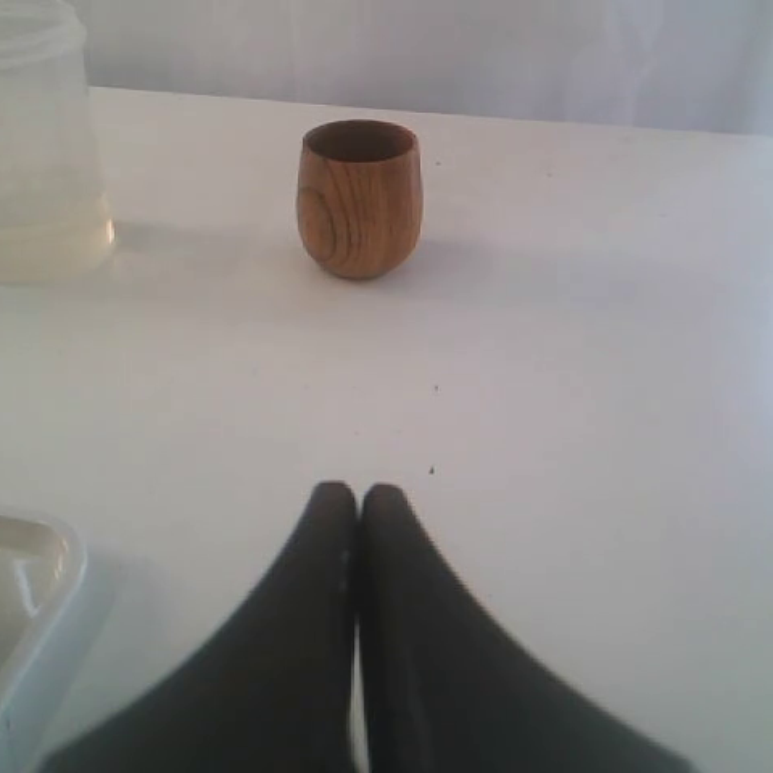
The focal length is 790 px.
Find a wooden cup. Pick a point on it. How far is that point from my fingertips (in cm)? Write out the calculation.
Where the fingertips would meet: pixel (359, 577), depth ≈ 12.0 cm
Wooden cup: pixel (361, 198), depth ≈ 46.5 cm
Forward = object depth - fingertip depth = 46.5 - 12.0 = 34.5 cm
Right of the fingertips ≈ 0.6 cm
Down from the fingertips ≈ -12.5 cm
Total distance = sqrt(forward^2 + right^2 + down^2) = sqrt(34.5^2 + 0.6^2 + (-12.5)^2) = 36.7 cm
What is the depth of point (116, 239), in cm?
55.7
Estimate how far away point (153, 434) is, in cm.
39.1
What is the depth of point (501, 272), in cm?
51.1
